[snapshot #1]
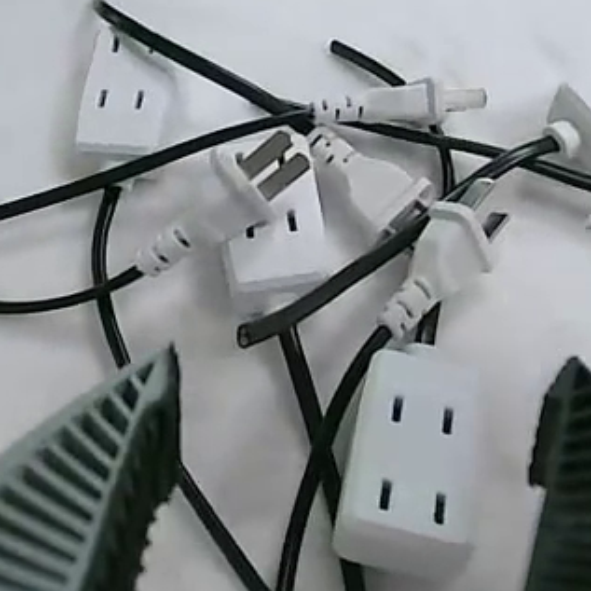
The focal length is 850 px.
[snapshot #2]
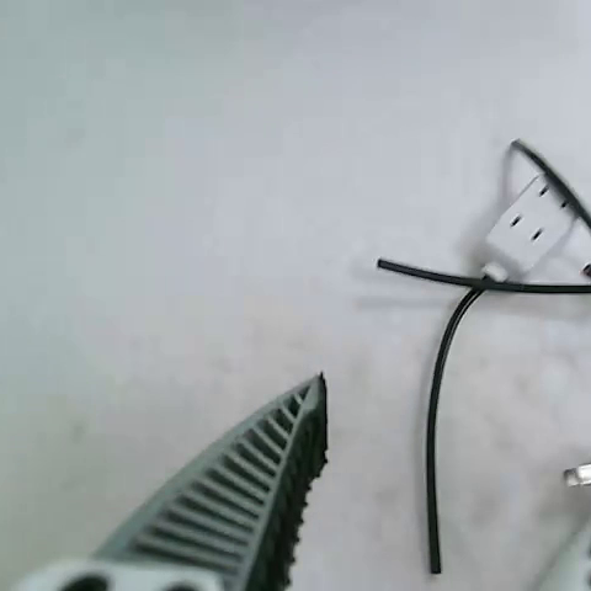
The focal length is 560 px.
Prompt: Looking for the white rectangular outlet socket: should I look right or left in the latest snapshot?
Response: right

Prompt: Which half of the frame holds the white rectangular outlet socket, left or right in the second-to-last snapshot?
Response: left

